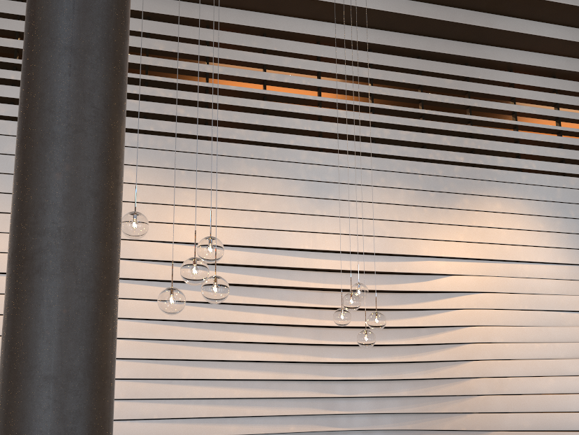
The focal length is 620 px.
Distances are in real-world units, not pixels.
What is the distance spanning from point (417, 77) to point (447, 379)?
3.34 m

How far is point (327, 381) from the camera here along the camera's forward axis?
6426 mm

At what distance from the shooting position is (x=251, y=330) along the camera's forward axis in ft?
19.7

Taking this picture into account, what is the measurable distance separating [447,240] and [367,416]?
2.10m

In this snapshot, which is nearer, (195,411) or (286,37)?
(195,411)

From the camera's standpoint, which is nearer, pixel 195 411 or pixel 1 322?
pixel 1 322

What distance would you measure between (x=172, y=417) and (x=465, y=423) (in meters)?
2.98

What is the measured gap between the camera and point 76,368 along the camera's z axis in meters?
1.99

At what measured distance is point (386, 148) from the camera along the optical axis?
21.8ft

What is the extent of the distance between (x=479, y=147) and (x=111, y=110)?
5401 millimetres

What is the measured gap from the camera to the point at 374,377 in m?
6.44

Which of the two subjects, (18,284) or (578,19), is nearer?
(18,284)

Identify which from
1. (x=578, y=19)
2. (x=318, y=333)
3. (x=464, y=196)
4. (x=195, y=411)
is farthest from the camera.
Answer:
(x=578, y=19)

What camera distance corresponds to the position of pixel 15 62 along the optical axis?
5.98 metres

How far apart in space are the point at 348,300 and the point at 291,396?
59.9 inches

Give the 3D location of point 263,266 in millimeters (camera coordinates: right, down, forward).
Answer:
(-252, 476, 6023)

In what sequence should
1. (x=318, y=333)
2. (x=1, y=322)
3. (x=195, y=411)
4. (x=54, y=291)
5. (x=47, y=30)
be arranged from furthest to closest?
(x=318, y=333) → (x=195, y=411) → (x=1, y=322) → (x=47, y=30) → (x=54, y=291)

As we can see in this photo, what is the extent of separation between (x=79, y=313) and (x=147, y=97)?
449cm

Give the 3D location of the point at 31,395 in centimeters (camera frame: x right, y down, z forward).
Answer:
(-82, 56, 193)

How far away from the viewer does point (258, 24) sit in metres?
6.69

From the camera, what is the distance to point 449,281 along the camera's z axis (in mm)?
6435

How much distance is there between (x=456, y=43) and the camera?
23.6 feet

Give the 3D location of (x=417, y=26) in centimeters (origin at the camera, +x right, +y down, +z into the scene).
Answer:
(140, -207, 698)
